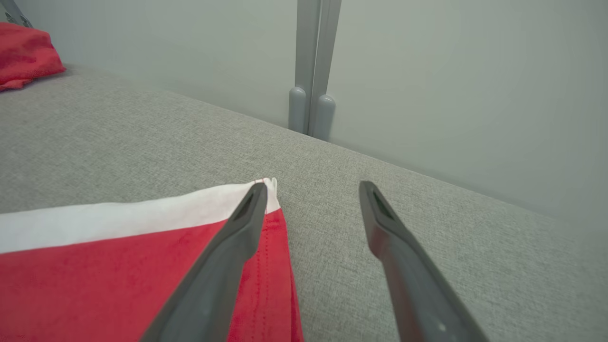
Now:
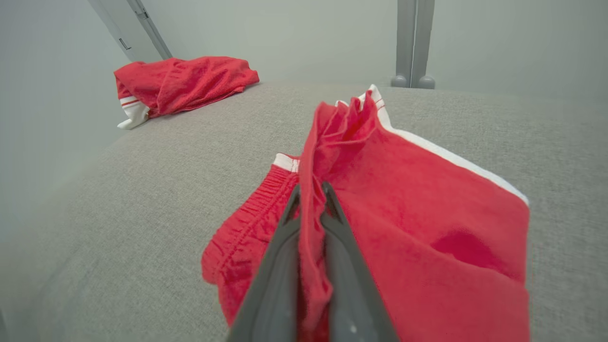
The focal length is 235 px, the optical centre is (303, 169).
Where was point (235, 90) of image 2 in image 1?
[6, 85]
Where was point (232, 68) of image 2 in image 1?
[6, 45]
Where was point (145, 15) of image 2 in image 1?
out of view
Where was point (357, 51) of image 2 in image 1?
[251, 46]
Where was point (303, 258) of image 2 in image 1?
moved
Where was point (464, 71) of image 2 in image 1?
[362, 100]
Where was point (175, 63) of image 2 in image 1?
out of view
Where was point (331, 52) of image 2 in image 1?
[219, 39]
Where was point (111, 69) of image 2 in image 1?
out of view
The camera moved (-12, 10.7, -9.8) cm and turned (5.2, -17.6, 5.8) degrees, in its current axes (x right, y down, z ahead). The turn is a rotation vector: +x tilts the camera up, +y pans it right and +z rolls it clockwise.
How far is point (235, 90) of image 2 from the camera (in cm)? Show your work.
In image 1: (6, 85)
Lens distortion: too large to triangulate
Estimated depth ≈ 43.0 cm
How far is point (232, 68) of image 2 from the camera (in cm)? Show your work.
In image 1: (6, 45)
Lens distortion: too large to triangulate
Estimated depth ≈ 43.4 cm
